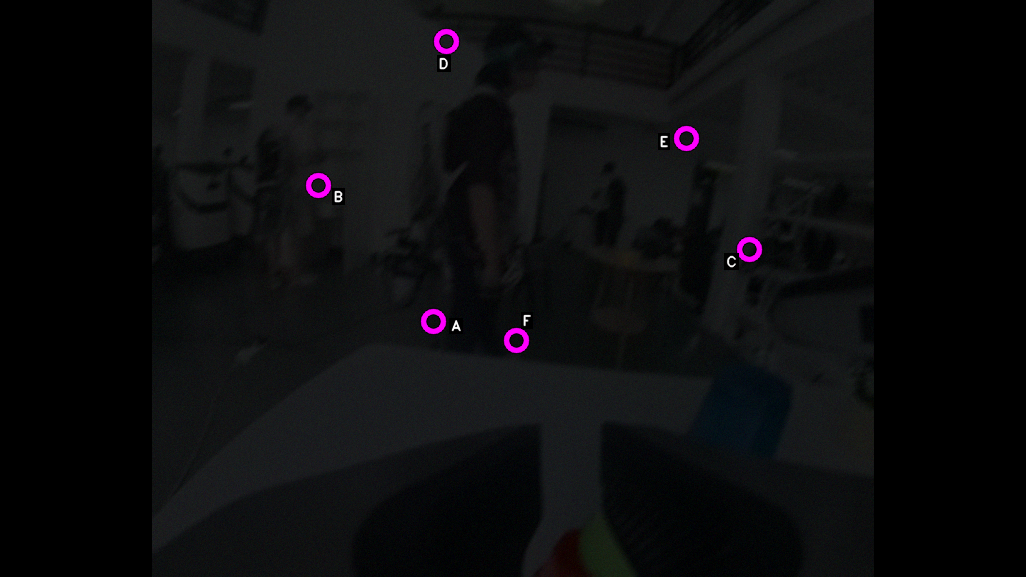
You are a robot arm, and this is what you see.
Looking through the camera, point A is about 2.89 m away.
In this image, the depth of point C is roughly 2.64 m.
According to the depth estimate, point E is 5.50 m from the camera.
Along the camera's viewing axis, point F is 2.56 m out.
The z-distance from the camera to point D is 3.59 m.
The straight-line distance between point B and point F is 3.54 m.
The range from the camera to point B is 4.05 m.
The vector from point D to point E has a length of 4.80 m.
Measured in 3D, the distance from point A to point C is 3.10 m.
